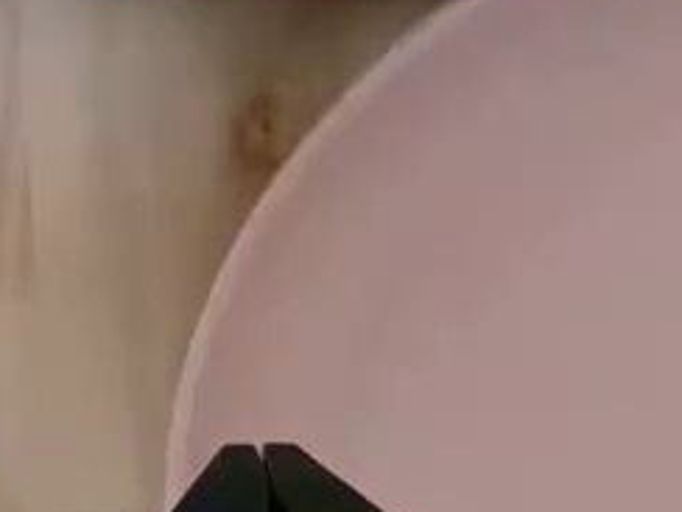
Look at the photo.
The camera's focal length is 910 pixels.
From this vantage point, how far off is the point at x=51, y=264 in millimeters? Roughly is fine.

159

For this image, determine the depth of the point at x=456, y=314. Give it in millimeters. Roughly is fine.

174

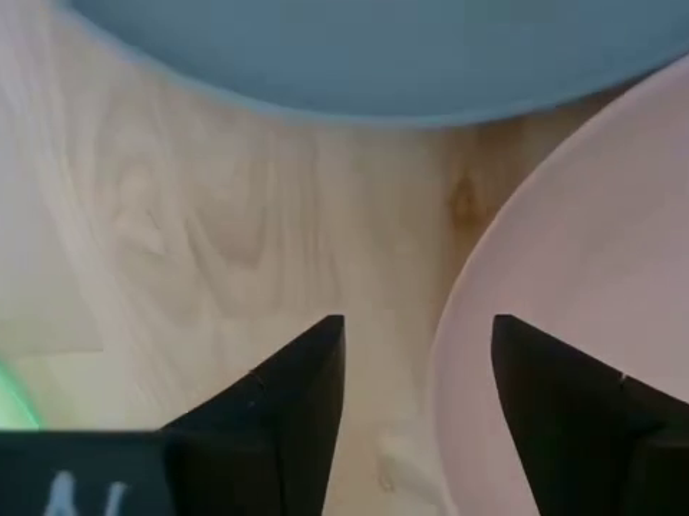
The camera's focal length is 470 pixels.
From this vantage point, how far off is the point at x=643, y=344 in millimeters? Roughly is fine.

134

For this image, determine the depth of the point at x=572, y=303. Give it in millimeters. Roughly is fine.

134

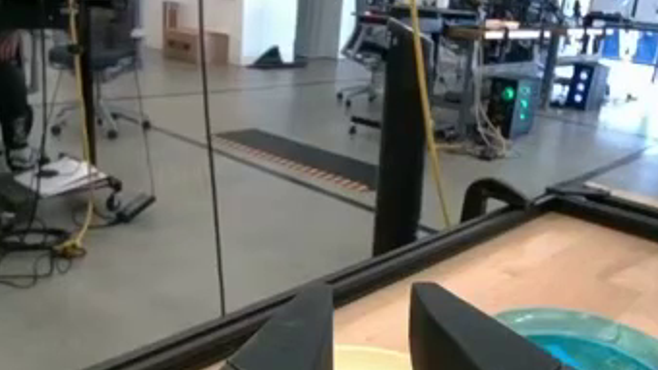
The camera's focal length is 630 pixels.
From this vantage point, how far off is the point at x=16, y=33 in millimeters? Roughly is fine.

2826

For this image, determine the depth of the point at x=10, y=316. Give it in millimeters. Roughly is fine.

2028

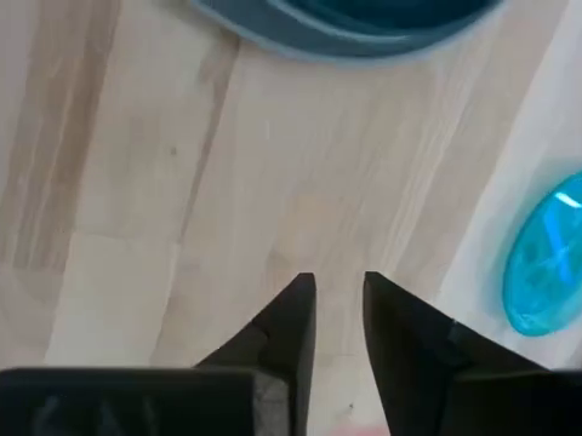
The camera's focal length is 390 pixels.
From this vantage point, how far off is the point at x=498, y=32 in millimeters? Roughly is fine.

233

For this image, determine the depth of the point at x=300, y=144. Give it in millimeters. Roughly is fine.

204

